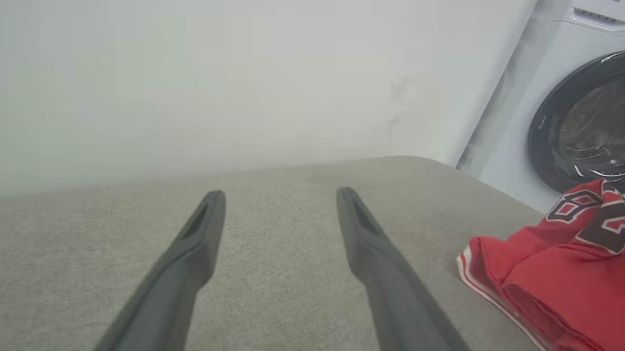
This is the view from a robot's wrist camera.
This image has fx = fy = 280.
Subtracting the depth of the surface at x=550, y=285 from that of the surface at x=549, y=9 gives forty-nine centimetres.
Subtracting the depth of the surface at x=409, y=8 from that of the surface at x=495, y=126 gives twenty-four centimetres.
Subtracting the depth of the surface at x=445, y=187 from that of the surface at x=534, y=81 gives thirty centimetres.
